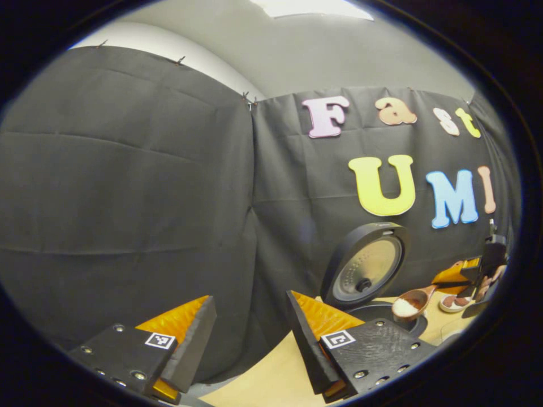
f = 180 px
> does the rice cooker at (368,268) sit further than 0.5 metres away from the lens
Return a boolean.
false
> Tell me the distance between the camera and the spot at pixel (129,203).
Approximately 0.435 metres.
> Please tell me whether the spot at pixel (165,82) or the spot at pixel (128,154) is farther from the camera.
The spot at pixel (165,82) is the farther one.
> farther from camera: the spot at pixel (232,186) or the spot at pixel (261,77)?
My answer is the spot at pixel (261,77).
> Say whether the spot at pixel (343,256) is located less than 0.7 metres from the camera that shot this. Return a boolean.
true
